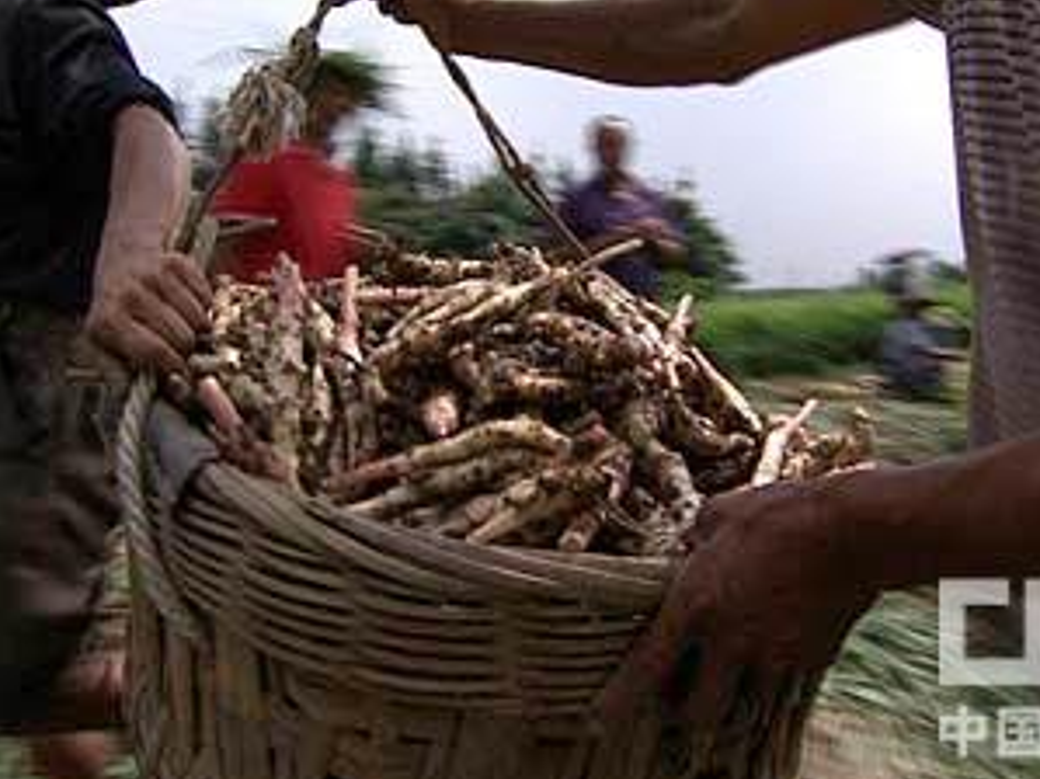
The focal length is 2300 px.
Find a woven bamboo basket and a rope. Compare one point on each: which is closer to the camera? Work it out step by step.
Woven bamboo basket: pixel (391, 662), depth ≈ 145.9 cm
Rope: pixel (262, 137), depth ≈ 185.2 cm
Comparison: 145.9 < 185.2
Closer: woven bamboo basket
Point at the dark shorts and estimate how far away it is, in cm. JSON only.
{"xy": [26, 495], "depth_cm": 259.7}
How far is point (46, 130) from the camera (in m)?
2.520
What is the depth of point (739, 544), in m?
1.428
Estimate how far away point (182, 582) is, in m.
1.550
